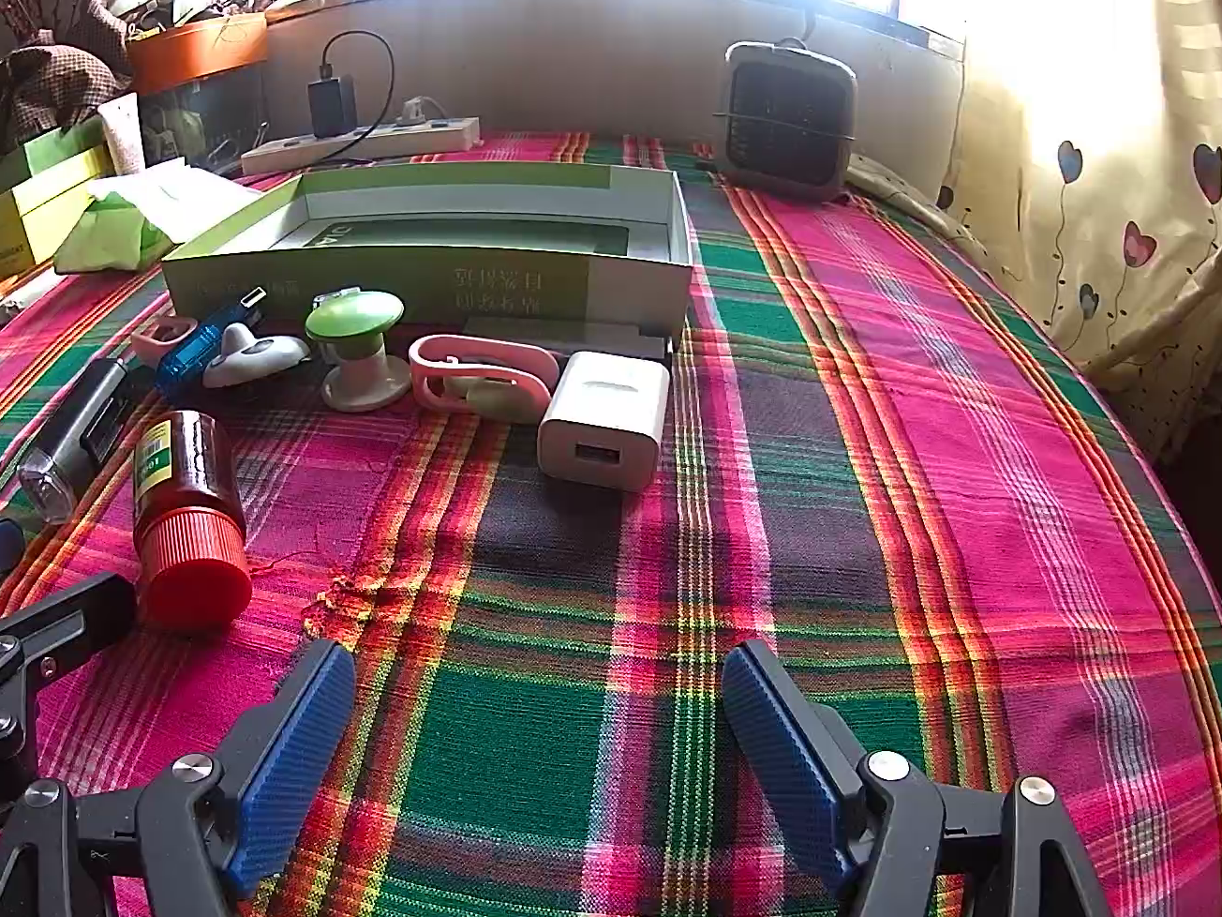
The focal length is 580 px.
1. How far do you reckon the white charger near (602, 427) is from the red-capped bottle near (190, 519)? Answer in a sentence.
In the real scene, the white charger near (602, 427) and the red-capped bottle near (190, 519) are separated by 107 mm, point to point.
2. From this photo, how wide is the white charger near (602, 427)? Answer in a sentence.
The breadth of the white charger near (602, 427) is about 32 mm.
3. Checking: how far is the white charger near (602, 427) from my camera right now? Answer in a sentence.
In this image, the depth of the white charger near (602, 427) is roughly 151 mm.
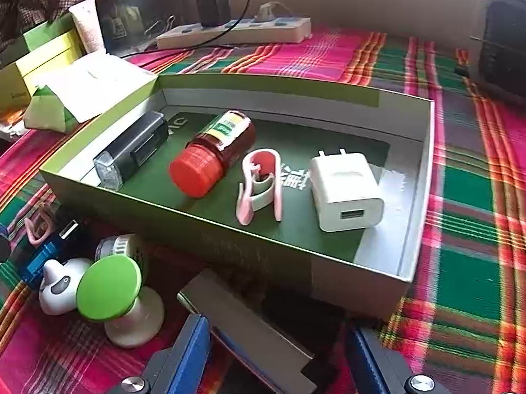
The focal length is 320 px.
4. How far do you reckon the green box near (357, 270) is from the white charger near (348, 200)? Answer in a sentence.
In the real scene, the green box near (357, 270) and the white charger near (348, 200) are separated by 49 mm, point to point.
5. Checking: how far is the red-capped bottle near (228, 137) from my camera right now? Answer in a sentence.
In this image, the depth of the red-capped bottle near (228, 137) is roughly 181 mm.
